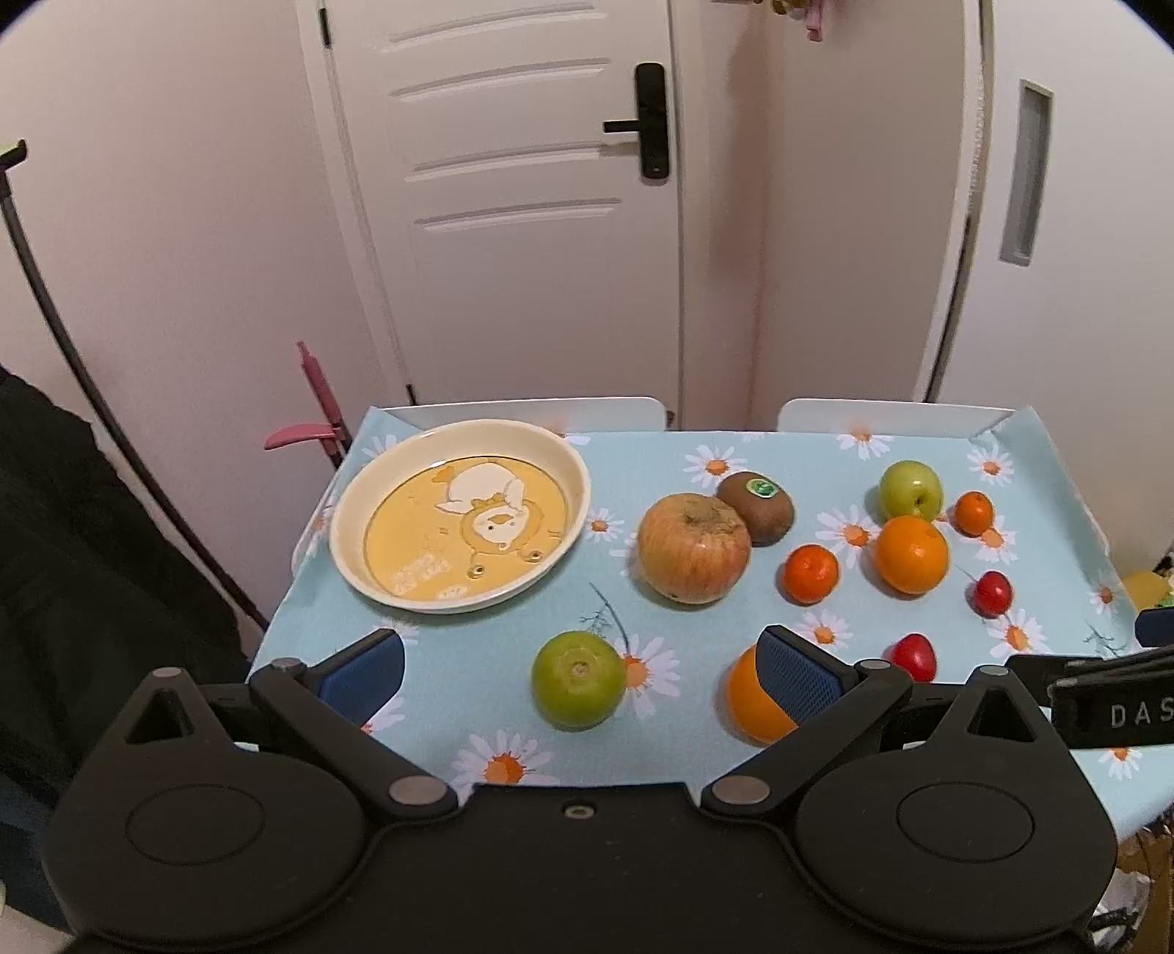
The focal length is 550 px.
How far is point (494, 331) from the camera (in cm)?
137.8
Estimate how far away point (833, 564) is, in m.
0.336
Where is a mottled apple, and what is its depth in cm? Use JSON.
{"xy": [694, 547], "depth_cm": 31.9}
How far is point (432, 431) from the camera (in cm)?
47.3
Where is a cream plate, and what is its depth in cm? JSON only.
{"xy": [353, 507], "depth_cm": 42.1}
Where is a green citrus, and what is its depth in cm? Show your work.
Location: (578, 679)
Opposite edges: (530, 681), (627, 681)
Size in pixels = 627 - 530 = 97 px
Actual size ≈ 5.3 cm
Depth = focal length × actual size / size in pixels = 550 × 5.3 / 97 = 30.1 cm
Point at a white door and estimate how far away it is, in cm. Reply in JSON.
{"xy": [514, 221], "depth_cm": 116.6}
